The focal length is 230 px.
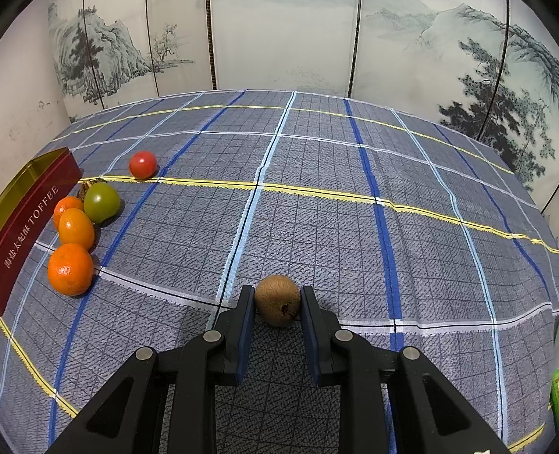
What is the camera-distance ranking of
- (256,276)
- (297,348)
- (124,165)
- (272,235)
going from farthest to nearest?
(124,165)
(272,235)
(256,276)
(297,348)

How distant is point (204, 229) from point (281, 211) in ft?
0.198

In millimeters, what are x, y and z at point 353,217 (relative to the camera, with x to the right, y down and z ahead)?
(58, -8, 171)

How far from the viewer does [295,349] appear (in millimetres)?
107

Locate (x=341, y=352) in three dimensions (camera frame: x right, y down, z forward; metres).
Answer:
(0.022, 0.043, 0.067)

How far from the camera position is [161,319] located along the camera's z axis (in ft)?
0.372

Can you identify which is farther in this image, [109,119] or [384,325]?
[109,119]

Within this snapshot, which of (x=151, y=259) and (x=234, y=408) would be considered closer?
(x=234, y=408)

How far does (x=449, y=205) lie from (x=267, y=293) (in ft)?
0.699

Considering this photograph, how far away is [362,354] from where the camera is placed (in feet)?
0.204

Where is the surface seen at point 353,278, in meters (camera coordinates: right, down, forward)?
(0.047, 0.032, 0.136)

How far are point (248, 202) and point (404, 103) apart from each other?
726mm

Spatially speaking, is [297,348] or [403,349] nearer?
[403,349]

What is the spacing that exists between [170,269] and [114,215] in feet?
0.316

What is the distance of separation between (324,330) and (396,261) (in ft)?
0.309

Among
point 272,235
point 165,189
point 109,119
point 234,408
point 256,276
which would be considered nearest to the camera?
point 234,408

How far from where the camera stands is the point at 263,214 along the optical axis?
17.2 centimetres

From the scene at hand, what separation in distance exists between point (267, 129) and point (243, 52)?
59.5cm

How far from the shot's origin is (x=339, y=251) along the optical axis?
0.150 m

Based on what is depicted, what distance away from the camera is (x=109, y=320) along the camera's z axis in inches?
4.24

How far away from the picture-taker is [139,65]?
2.606 ft

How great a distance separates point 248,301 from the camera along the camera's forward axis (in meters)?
0.096

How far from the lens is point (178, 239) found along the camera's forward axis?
0.154 metres
